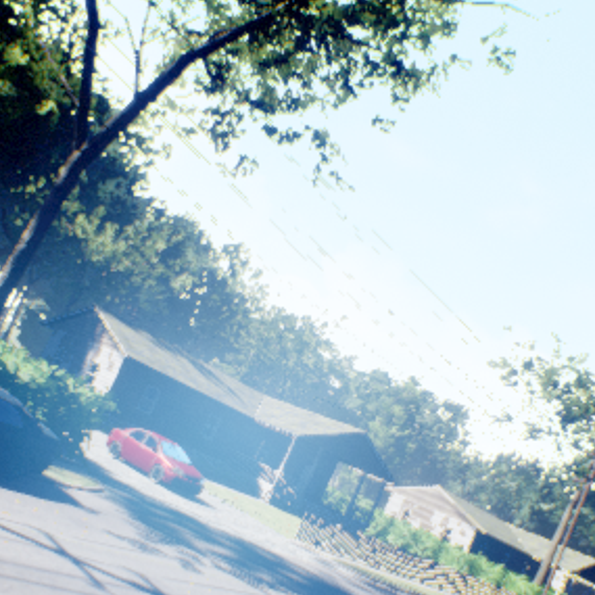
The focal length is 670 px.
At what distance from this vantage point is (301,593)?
50.7 feet

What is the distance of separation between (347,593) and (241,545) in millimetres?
3437

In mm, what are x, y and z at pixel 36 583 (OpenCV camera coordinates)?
(-3412, 3783, 8292)

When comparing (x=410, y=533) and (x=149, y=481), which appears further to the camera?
(x=410, y=533)

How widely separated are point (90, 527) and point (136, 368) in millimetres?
25843

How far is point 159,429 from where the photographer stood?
129ft

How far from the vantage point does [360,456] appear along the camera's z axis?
4411cm

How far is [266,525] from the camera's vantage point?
27.2 m

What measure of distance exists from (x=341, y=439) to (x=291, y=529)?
513 inches

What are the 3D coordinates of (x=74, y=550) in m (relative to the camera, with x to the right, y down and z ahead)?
(-3.71, 4.25, 10.61)

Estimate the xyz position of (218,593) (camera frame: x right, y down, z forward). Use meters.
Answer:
(-1.49, 5.64, 11.90)

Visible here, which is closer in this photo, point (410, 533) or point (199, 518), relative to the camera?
point (199, 518)

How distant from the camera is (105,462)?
24.0m

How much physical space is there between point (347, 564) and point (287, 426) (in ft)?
53.9

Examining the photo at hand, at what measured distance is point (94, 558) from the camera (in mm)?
10655

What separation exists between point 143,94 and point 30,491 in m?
12.4

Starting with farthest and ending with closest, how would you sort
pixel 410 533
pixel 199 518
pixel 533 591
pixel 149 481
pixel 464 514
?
pixel 464 514, pixel 410 533, pixel 533 591, pixel 149 481, pixel 199 518

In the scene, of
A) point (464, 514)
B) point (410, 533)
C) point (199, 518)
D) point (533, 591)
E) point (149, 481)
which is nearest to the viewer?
point (199, 518)

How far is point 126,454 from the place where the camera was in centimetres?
2599

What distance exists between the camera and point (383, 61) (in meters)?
25.8

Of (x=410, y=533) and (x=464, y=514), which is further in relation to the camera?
(x=464, y=514)

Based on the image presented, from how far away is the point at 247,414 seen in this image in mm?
42105

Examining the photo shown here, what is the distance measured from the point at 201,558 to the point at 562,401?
4083 centimetres
